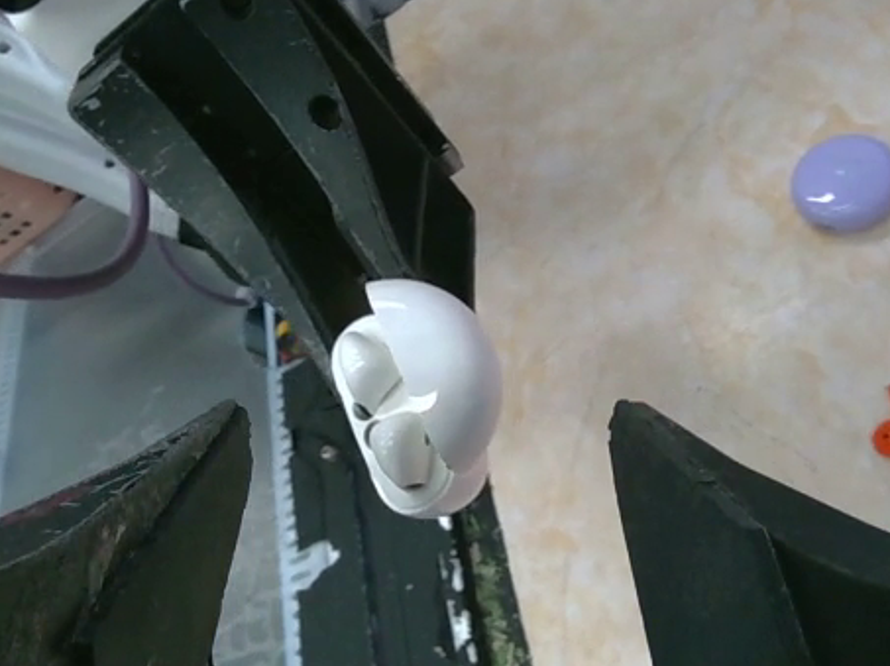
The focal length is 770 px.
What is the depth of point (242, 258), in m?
0.197
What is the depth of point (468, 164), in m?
0.539
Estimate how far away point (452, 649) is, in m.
0.407
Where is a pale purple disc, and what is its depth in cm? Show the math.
Pixel: (851, 181)
Opposite edges: (826, 140), (869, 226)
Span in the image = sqrt((869 - 826)^2 + (226 - 140)^2) = 96 px
Real span: about 4.8 cm
Depth = focal length * real span / span in the image = 770 * 4.8 / 96 = 38.5 cm
